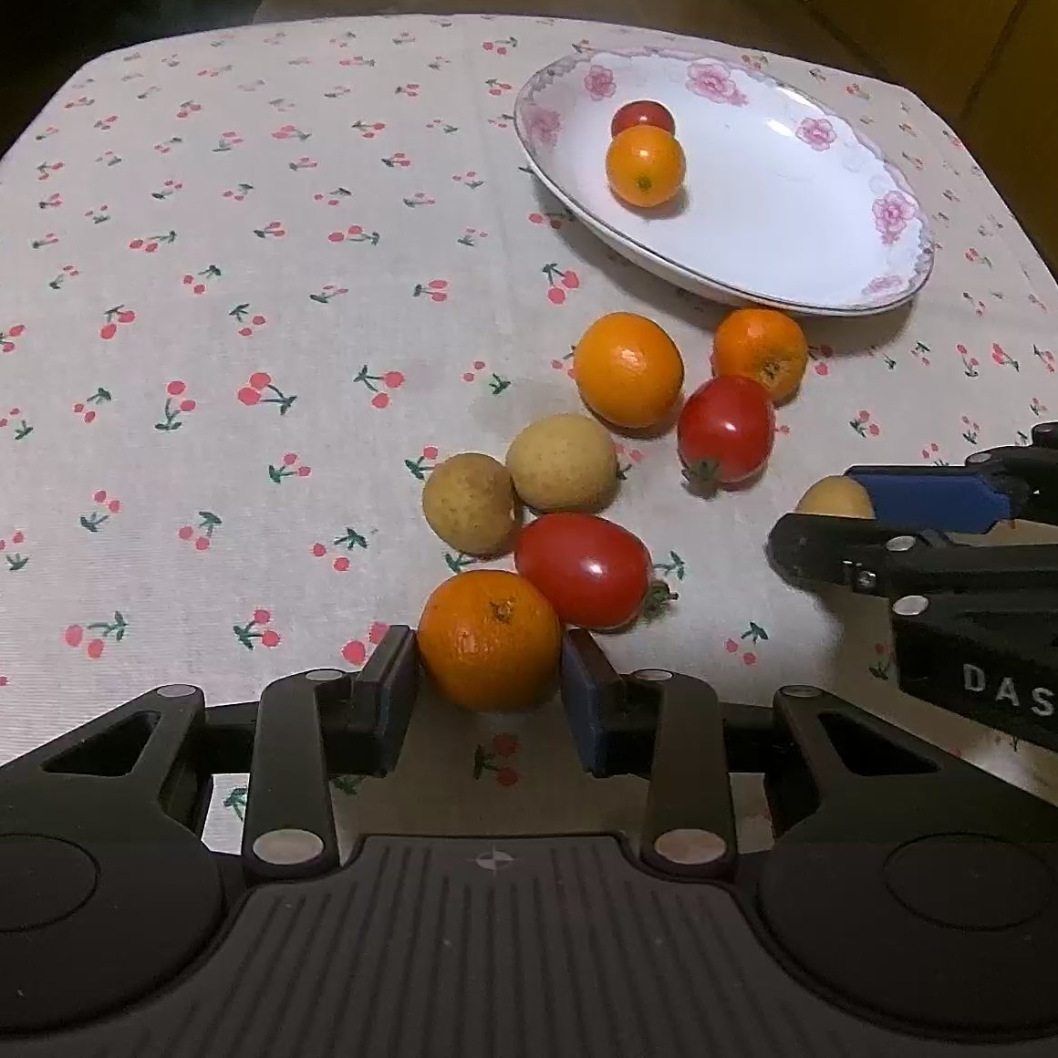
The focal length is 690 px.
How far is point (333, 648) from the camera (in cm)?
17.3
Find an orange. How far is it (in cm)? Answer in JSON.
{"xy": [489, 639], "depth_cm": 15.0}
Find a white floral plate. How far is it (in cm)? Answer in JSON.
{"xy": [843, 238], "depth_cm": 26.4}
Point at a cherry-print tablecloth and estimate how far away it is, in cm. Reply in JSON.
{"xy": [177, 347], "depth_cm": 21.0}
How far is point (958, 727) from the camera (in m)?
0.175
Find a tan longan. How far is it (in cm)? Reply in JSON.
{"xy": [835, 500], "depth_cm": 17.6}
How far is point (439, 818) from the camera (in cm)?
15.6
